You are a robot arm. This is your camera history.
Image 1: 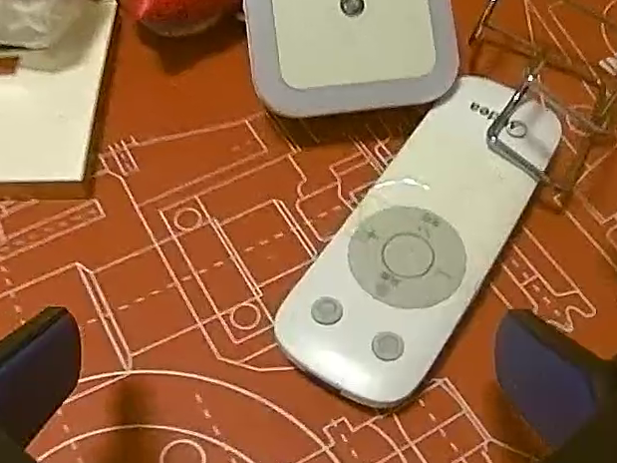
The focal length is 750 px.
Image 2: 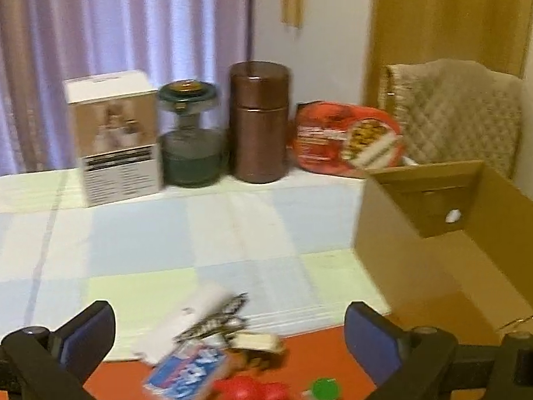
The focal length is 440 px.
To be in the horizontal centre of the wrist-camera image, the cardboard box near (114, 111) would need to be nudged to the right.
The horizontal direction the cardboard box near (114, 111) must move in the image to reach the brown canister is right.
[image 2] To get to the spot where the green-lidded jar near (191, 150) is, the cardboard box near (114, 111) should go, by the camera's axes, 111 millimetres right, 52 millimetres down and 89 millimetres forward.
